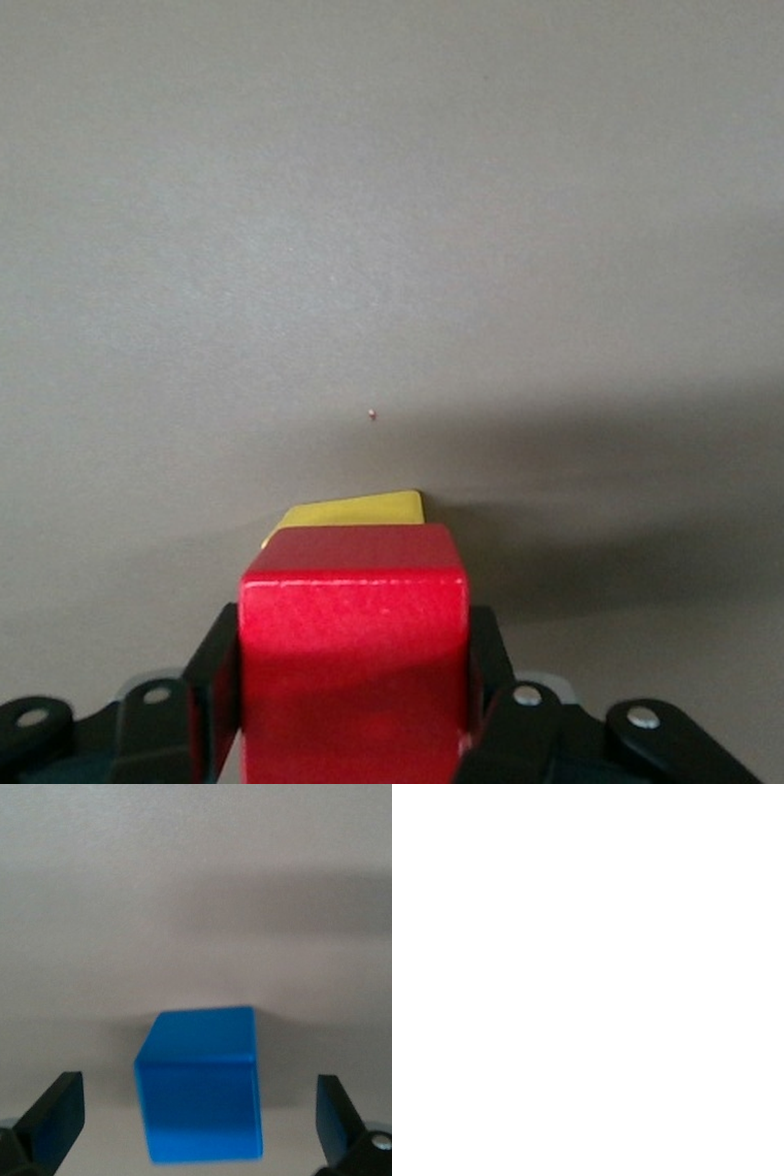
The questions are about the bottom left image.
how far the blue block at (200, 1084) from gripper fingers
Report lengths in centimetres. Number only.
0.4
